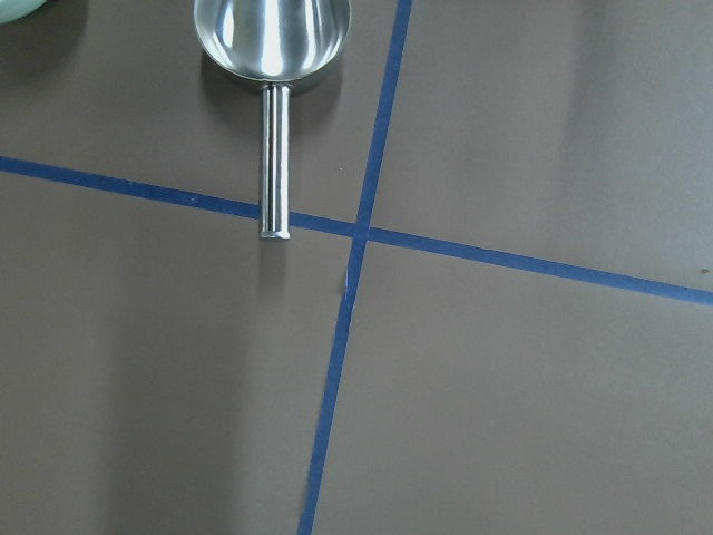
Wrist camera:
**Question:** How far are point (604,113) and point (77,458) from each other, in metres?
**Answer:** 0.444 metres.

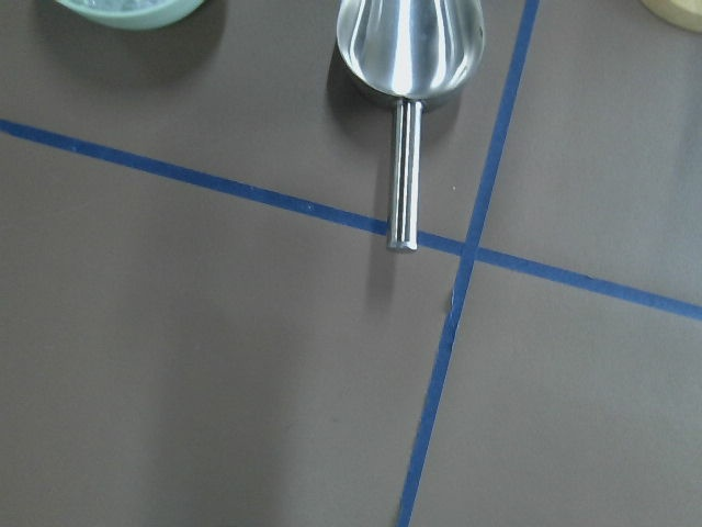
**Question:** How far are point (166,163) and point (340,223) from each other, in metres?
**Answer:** 0.129 metres.

